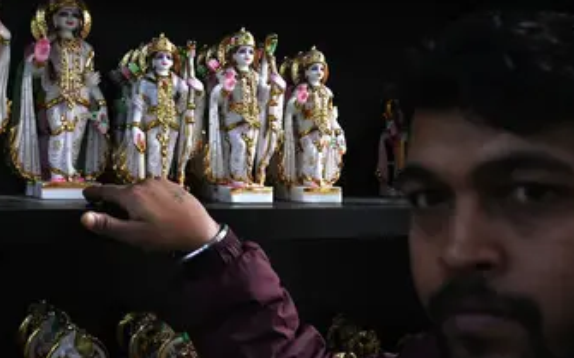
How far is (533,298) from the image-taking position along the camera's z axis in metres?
0.60

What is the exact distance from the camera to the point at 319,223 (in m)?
1.28

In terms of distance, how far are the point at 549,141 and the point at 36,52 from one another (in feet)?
2.87

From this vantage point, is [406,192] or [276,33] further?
[276,33]

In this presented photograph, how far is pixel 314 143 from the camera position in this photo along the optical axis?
147 cm

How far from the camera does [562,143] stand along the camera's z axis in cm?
60

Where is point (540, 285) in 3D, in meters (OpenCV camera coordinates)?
(0.17, 0.07, 0.60)

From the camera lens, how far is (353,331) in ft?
5.31

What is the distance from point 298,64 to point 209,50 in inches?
6.5

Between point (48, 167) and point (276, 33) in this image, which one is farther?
point (276, 33)

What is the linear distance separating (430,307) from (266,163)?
2.69 ft

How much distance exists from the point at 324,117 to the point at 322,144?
47 mm

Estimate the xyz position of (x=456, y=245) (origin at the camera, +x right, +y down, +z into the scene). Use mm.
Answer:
(115, 45, 615)

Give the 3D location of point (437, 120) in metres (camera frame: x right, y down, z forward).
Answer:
(0.11, -0.04, 0.65)

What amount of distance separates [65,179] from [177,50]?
0.26 metres

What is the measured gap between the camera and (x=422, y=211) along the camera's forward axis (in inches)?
26.3

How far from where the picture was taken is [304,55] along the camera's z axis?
151 centimetres

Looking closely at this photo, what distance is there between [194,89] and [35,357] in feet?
1.53

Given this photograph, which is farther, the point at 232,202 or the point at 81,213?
the point at 232,202

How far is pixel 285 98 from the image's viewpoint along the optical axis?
152cm

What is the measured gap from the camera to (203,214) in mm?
1024

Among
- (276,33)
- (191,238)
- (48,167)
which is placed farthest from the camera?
(276,33)

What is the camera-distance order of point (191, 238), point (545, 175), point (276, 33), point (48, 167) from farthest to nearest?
point (276, 33) > point (48, 167) > point (191, 238) > point (545, 175)
